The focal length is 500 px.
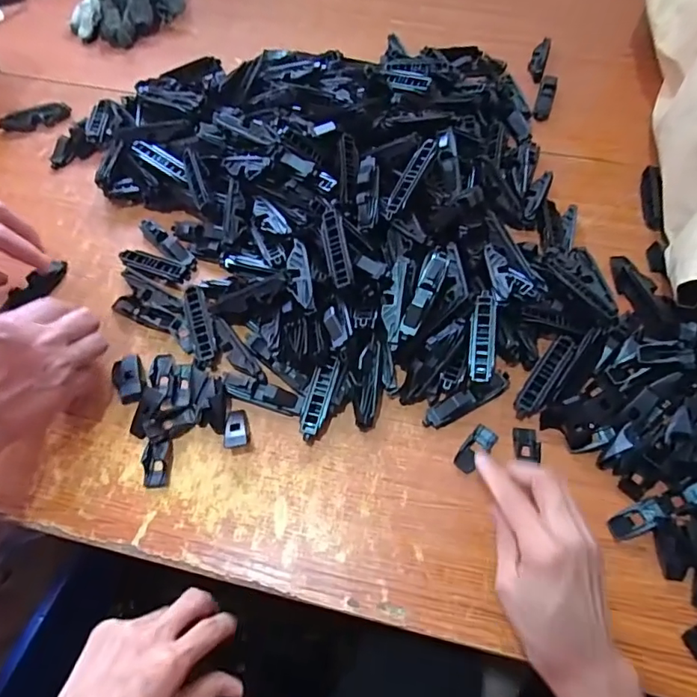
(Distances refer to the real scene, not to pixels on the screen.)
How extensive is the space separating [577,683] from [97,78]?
79.2 cm

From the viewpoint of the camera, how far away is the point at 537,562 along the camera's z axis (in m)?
0.300

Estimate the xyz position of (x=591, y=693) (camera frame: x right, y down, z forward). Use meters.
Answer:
(0.135, 0.191, 0.279)

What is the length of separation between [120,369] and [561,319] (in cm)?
38.6

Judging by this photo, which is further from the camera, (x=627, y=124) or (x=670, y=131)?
(x=627, y=124)

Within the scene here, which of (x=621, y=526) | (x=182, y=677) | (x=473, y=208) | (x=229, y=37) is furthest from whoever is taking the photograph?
(x=229, y=37)

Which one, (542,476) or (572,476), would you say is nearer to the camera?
(542,476)

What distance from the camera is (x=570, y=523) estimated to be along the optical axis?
1.014 ft

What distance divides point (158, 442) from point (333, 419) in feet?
0.470

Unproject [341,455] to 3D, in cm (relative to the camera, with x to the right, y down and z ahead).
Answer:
(-0.6, 8.7, 40.6)

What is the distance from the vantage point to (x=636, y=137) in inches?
22.76

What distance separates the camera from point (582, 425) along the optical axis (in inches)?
15.63

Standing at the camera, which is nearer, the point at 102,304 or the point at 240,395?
the point at 240,395

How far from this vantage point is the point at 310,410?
16.25 inches

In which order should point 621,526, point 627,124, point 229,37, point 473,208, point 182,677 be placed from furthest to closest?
point 229,37 > point 627,124 > point 473,208 > point 621,526 > point 182,677

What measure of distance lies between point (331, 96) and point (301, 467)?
36.7 centimetres

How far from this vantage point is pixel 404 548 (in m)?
0.373

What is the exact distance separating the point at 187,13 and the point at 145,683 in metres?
0.795

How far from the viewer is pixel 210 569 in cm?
36.5

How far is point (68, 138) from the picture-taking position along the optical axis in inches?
22.56

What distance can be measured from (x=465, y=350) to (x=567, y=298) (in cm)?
12.1

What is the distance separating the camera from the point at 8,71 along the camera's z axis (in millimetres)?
652

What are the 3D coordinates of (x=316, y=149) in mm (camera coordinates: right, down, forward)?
(-30, -191, 482)
